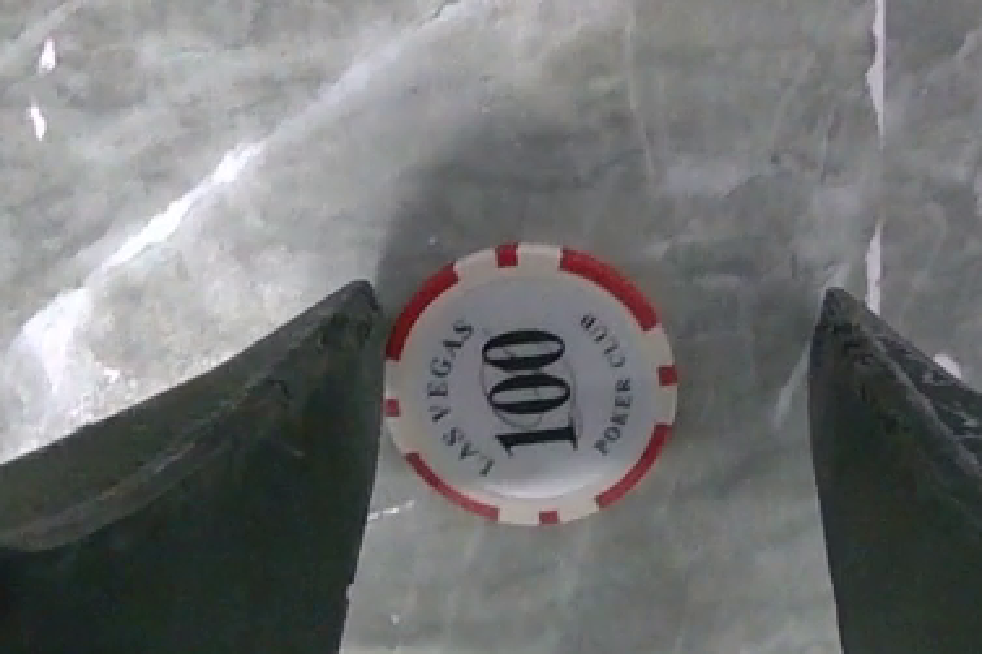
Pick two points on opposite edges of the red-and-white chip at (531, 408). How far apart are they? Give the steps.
Actual size ≈ 4.0 cm
Edge pixels: (531, 246), (531, 525)
Size in the image = 525 - 246 = 279 px
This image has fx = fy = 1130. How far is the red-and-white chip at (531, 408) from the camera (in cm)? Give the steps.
Depth = focal length × actual size / size in the image = 1130 × 4.0 / 279 = 16.2 cm
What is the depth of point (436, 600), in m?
0.163
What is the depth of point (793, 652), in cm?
16.4
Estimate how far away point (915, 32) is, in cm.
14.5
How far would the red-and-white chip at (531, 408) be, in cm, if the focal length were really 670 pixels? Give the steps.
Depth = focal length × actual size / size in the image = 670 × 4.0 / 279 = 9.6 cm
